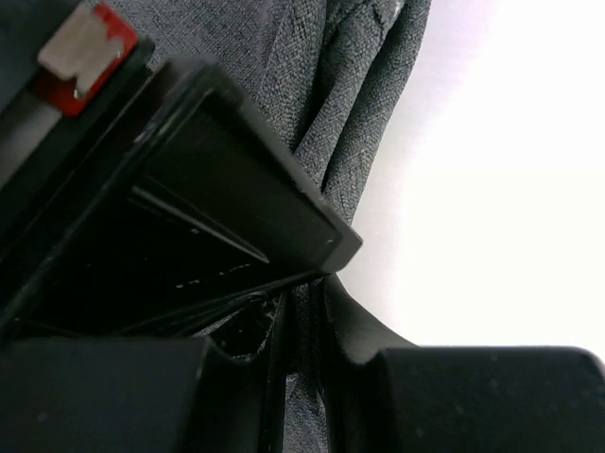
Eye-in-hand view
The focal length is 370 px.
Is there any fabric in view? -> Yes, dark grey fabric
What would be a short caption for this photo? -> Gripper pinching dark grey fabric
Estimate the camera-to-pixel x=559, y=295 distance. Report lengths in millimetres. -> Somewhere near 139 mm.
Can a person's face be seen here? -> No, no face is visible
